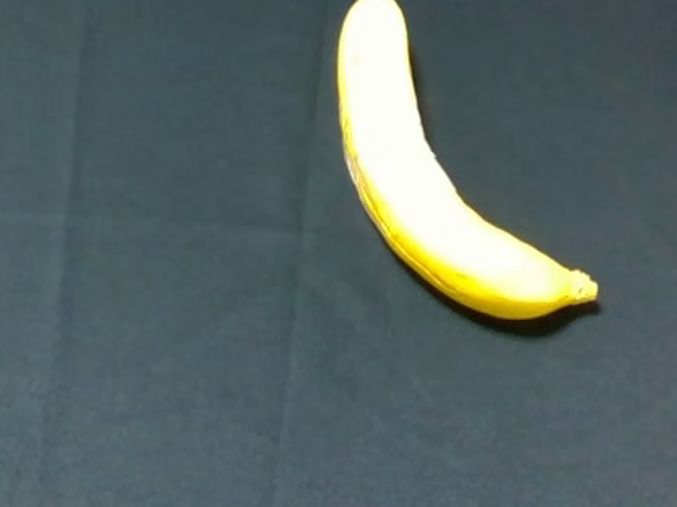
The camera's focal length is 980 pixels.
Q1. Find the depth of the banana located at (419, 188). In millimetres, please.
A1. about 389 millimetres

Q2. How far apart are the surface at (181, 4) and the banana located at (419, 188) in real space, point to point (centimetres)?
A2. about 16.2 centimetres

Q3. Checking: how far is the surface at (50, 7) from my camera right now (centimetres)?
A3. about 46.0 centimetres

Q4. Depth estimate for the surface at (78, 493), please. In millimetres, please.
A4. about 339 millimetres

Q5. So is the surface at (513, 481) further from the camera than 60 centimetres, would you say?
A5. nope

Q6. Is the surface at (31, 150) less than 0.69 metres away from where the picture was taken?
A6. yep

